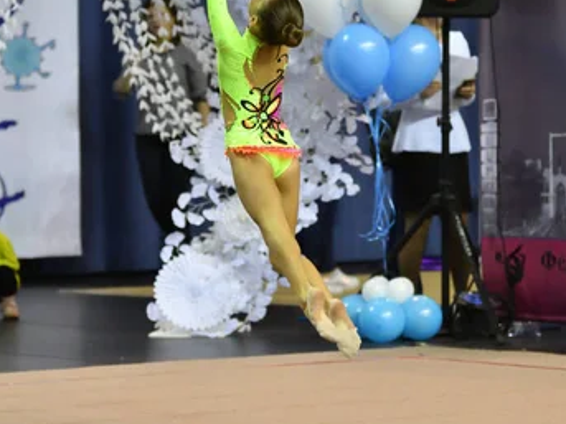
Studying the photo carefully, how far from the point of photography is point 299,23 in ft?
38.4

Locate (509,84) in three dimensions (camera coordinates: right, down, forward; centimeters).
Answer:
(115, -65, 1734)

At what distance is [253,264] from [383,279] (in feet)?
2.47

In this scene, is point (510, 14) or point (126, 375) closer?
point (126, 375)

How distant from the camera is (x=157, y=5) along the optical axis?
19109mm

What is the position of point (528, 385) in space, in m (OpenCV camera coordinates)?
(0.98, 0.69, 13.55)

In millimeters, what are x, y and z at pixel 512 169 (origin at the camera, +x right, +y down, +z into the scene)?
(1170, -219, 17359)

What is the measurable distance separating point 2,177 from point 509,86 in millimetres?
6339

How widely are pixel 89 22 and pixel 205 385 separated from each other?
35.4 ft

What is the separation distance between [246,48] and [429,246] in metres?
16.0

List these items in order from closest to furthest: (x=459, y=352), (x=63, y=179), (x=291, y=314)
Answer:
(x=459, y=352), (x=291, y=314), (x=63, y=179)

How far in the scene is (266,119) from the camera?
12.2 meters

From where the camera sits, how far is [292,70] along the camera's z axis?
56.6ft

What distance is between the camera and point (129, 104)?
80.7ft

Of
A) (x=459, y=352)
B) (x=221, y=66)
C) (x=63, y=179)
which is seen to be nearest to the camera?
(x=221, y=66)

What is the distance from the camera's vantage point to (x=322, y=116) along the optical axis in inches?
683

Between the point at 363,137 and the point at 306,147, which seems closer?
the point at 306,147

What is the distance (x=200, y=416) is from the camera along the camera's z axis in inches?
468

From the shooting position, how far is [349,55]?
15836mm

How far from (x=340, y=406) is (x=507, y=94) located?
526cm

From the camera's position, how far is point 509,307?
1719 cm

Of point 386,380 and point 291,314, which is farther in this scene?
point 291,314

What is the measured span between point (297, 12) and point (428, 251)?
16.7 meters
